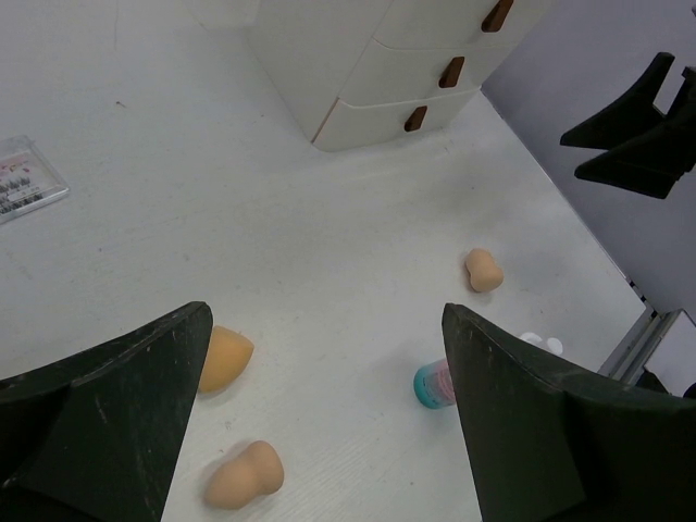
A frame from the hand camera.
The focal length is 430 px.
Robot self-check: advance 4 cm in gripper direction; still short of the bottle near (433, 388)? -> yes
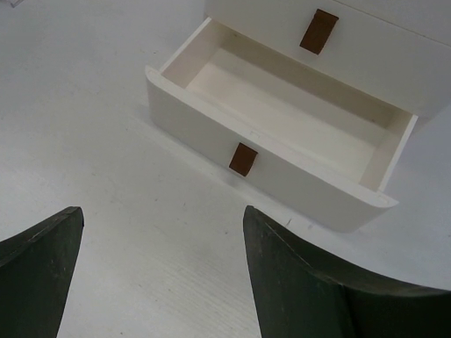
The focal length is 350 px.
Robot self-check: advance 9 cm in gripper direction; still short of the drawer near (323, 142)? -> yes
